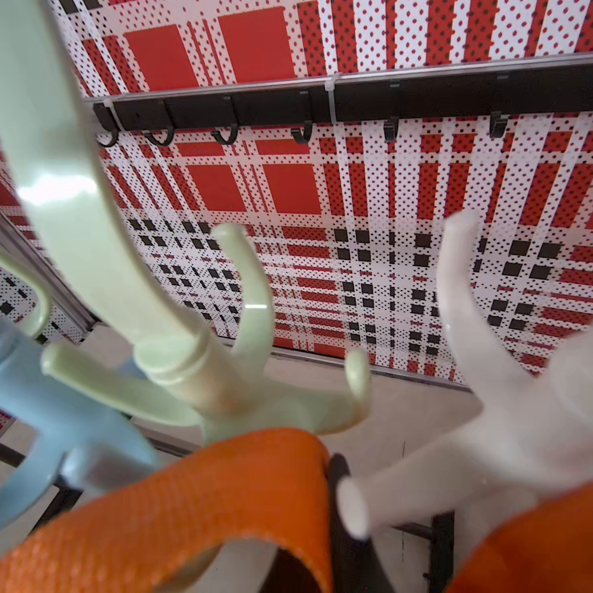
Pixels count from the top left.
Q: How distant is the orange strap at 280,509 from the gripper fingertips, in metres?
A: 0.029 metres
